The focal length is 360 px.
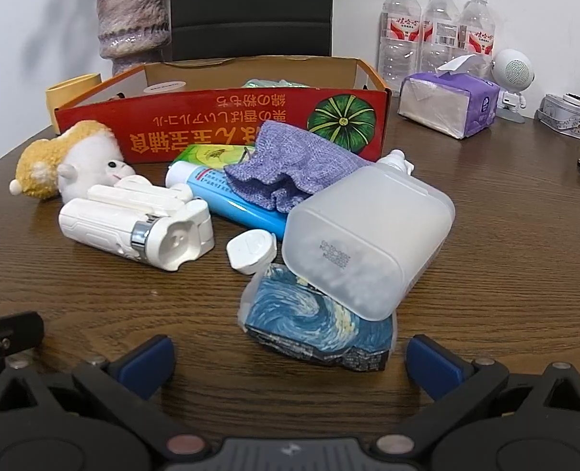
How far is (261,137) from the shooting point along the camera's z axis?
0.820 feet

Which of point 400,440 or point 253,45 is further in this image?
point 253,45

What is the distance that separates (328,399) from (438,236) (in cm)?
9.8

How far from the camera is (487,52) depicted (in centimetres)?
49.7

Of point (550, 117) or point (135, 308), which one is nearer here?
point (135, 308)

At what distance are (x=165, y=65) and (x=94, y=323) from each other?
1.461 feet

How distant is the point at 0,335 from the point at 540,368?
252 millimetres

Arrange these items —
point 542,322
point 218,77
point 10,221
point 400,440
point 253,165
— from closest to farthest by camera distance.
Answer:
point 400,440 < point 542,322 < point 253,165 < point 10,221 < point 218,77

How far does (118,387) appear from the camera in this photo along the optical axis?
0.232 feet

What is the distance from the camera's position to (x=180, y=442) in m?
0.054

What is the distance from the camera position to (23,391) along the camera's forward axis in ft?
0.213

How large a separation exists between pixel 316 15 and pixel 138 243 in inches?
17.42

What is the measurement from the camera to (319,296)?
16.6 centimetres

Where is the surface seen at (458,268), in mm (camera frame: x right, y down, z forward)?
(104, 19, 204)

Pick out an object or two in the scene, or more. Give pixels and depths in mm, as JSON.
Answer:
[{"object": "purple cloth", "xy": [292, 169], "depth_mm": 217}, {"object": "red cardboard box", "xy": [215, 121], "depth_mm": 304}, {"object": "blue tube", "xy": [230, 198], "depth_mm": 231}, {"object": "plush toy", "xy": [67, 164], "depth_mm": 231}, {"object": "blue swirl-print packet", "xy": [316, 322], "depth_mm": 152}, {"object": "frosted plastic jar", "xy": [364, 241], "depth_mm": 152}]

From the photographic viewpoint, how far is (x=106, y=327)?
165 millimetres

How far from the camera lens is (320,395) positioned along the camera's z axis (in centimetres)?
13.8

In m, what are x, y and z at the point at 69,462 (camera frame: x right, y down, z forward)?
(-0.037, 0.037, 0.041)
